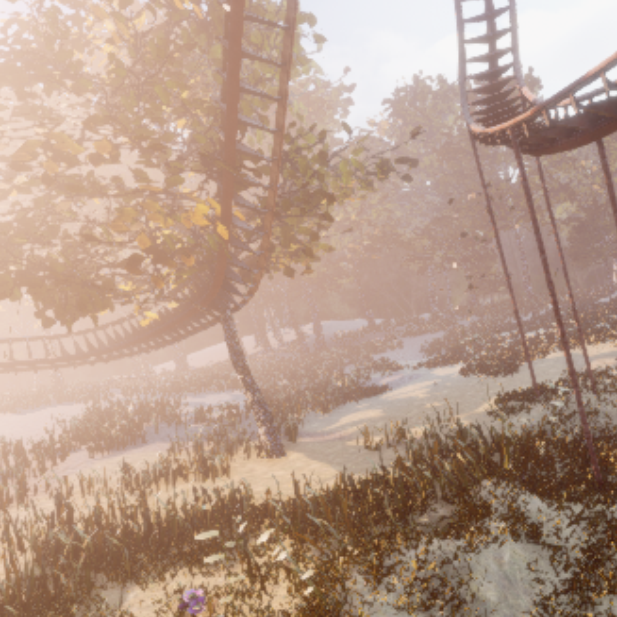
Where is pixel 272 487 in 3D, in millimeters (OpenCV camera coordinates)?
(-1120, 6189, 20529)

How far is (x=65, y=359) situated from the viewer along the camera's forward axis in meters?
36.8

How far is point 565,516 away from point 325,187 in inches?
575

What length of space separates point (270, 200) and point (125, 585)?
11802 millimetres

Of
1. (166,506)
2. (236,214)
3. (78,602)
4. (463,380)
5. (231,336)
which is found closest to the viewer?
(78,602)

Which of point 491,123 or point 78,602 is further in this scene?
point 491,123

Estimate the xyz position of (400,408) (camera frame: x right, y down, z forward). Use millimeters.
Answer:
(4815, 5127, 29914)

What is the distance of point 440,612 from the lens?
10.2 metres

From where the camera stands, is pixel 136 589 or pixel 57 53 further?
pixel 57 53

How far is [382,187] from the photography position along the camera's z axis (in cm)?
7924

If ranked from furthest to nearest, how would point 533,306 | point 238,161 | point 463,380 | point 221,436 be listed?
point 533,306 > point 463,380 > point 221,436 > point 238,161

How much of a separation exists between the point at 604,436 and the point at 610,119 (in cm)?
1079

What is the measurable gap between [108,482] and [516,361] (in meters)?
20.8

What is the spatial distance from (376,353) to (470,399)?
122 feet

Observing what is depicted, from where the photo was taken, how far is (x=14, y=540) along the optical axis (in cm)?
1822

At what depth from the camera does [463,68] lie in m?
23.9

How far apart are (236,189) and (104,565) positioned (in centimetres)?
1174

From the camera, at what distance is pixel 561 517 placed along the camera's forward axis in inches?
499

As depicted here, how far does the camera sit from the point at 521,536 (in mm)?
12393

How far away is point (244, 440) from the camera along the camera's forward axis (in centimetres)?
2635

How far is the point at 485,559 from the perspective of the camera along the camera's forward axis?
439 inches

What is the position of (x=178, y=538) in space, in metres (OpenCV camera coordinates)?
(-3.41, 6.26, 16.40)

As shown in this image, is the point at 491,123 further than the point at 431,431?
No
